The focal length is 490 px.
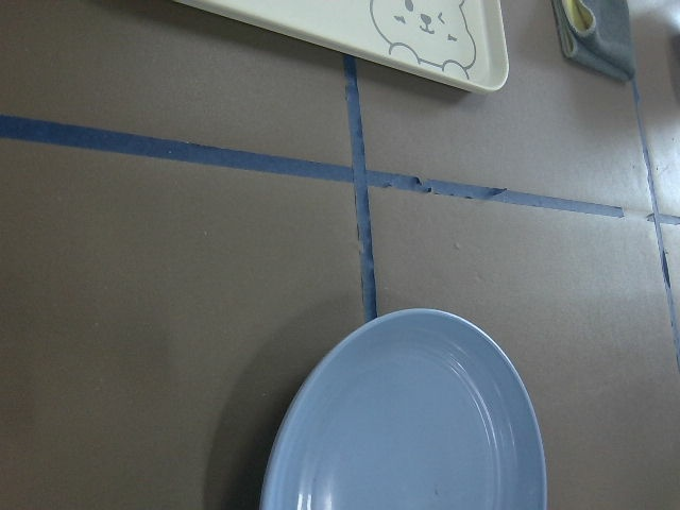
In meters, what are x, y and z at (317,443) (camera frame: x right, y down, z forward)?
(-0.012, 0.094, 0.250)

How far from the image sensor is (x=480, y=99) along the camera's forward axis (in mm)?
381

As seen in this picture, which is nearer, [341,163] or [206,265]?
[206,265]

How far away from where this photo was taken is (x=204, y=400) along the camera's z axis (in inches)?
8.99

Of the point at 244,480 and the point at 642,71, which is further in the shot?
the point at 642,71

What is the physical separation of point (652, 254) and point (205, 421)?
0.478 m

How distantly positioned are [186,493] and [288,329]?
88mm

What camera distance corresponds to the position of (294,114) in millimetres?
281

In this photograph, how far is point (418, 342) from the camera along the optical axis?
0.294m

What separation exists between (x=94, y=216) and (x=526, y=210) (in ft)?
1.021

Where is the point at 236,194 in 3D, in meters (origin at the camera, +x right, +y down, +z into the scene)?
(-0.053, -0.032, 0.253)

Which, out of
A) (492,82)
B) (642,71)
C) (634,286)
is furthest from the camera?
(642,71)

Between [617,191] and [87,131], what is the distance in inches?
18.33

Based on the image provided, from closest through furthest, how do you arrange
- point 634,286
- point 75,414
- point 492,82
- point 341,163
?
point 75,414, point 341,163, point 492,82, point 634,286

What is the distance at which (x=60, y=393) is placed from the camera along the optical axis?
197mm

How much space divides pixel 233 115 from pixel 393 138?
11.1 cm

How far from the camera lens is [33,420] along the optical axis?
0.624ft

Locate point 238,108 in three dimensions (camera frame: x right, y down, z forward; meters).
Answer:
(-0.054, -0.079, 0.262)

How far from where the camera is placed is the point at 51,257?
202 mm

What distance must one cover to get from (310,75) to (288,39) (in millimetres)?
23

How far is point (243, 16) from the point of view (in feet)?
0.860

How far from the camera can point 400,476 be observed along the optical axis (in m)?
0.279

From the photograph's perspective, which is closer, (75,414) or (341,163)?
(75,414)
